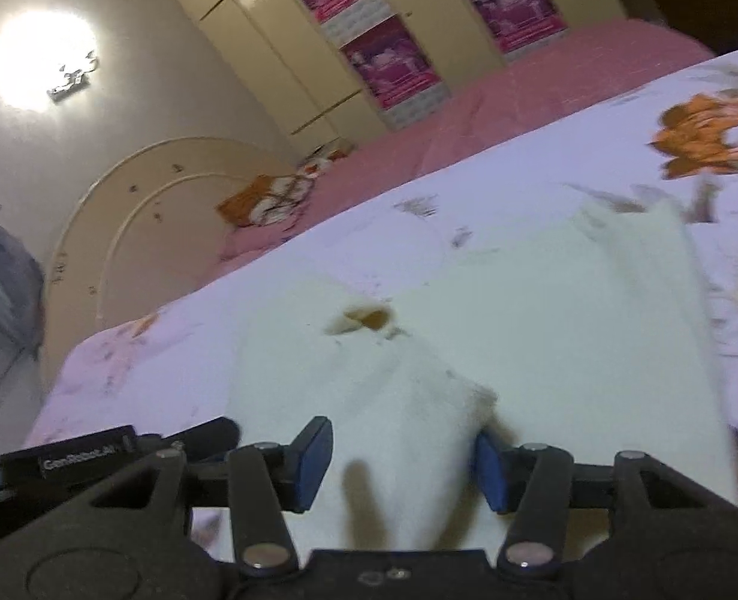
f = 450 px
Q: From this vantage point, how far off is the headboard at (159, 214)?
[A] 65 inches [B] 121 inches
A: [A]
Q: From this vantage point, how far off is the garment at (561, 323)?
[A] 7 inches [B] 4 inches [C] 2 inches
A: [A]
Q: From this vantage point, how far off is the point at (710, 288)?
[A] 6 inches [B] 9 inches
A: [A]
Q: From this vantage point, how far off is the point at (416, 19)?
[A] 160 inches [B] 80 inches [C] 643 inches [D] 321 inches
A: [B]
Q: From this vantage point, how far off is the point at (571, 324)?
[A] 7 inches [B] 3 inches
A: [A]
Q: From this vantage point, how far off is the point at (574, 219)?
[A] 6 inches [B] 10 inches
A: [B]
